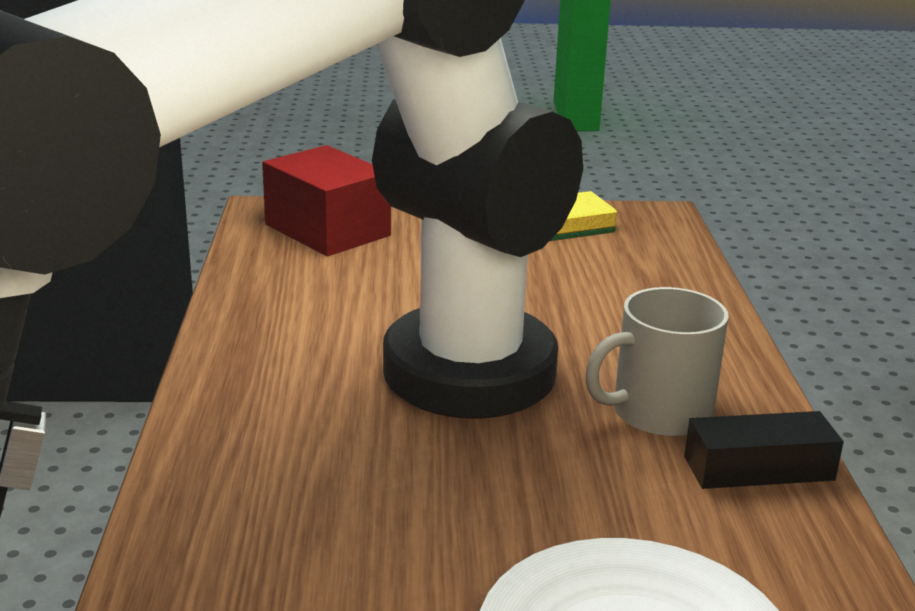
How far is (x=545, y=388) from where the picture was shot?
3.053ft

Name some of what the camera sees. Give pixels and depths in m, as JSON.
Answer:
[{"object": "block", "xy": [763, 449], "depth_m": 0.828}]

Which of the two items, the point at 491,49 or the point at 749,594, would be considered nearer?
the point at 749,594

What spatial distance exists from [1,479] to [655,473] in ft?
1.47

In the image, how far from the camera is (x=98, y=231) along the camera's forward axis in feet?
1.82

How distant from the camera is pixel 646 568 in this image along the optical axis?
73.8 centimetres

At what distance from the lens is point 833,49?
4985 mm

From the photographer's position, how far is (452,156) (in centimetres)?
83.3

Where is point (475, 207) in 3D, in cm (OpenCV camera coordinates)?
(1.2, -6.9, 82.7)

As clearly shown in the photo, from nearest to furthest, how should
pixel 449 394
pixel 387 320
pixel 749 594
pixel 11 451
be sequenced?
pixel 11 451
pixel 749 594
pixel 449 394
pixel 387 320

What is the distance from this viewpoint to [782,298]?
280.9 centimetres

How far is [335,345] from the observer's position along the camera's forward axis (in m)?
1.01

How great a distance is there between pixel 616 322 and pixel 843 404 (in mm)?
1474

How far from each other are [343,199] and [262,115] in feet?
9.52

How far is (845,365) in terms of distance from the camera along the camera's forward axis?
252.5 centimetres

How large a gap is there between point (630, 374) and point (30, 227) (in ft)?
1.63

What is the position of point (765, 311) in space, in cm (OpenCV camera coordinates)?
(72.1, 1.4, 274.5)

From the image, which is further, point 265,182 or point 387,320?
point 265,182
